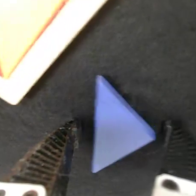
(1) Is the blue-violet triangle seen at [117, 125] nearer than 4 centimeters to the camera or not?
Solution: Nope.
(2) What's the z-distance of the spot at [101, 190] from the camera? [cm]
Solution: 14.2 centimeters.
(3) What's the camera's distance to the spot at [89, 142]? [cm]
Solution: 12.0 centimeters.
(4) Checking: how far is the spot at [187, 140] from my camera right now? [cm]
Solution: 10.0 centimeters.
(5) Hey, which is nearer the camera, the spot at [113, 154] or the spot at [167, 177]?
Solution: The spot at [167, 177].
